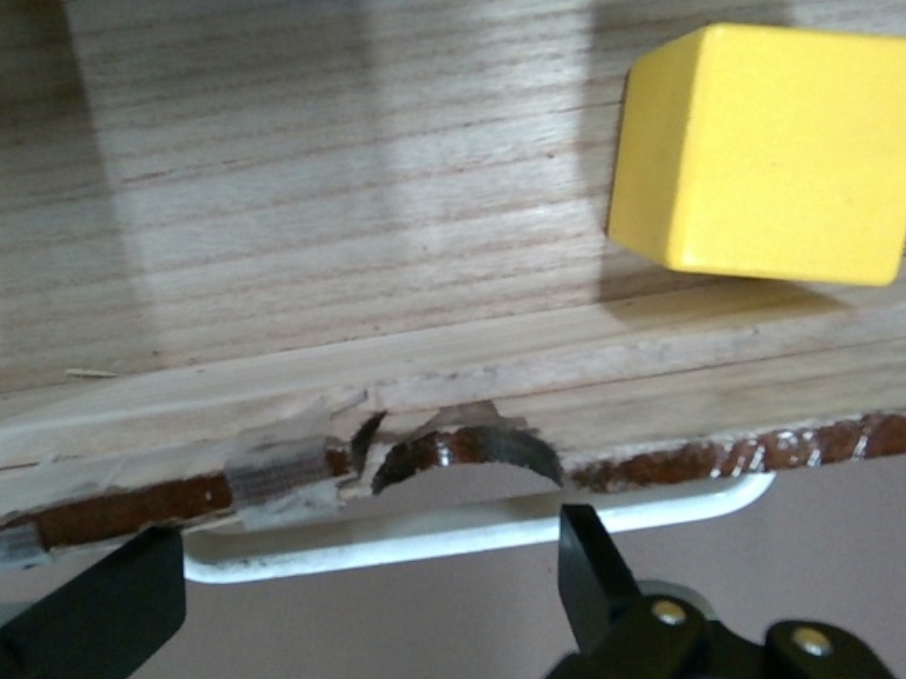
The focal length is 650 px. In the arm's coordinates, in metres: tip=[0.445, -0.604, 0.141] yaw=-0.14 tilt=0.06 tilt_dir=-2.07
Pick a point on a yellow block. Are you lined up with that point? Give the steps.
Yellow block: at (775, 144)
Where the gripper would land: (372, 526)
Gap right in the image: about 0.087 m
Gap up in the image: about 0.095 m
Image right, in the arm's axes = (cos(yaw), sin(yaw)) = (cos(-0.14), sin(-0.14)) = (0.990, -0.140)
Image up, in the arm's axes = (-sin(yaw), cos(yaw)) = (0.140, 0.990)
Move = gap right * image right + gap up * image up = 0.087 * (0.990, -0.140) + 0.095 * (0.140, 0.990) = (0.099, 0.082) m
New position = tip + move = (0.445, -0.604) + (0.099, 0.082) = (0.544, -0.522) m
Length of the move = sqrt(0.099^2 + 0.082^2) = 0.129 m
Lined up (within 0.02 m)? 0.129 >= 0.02, so no
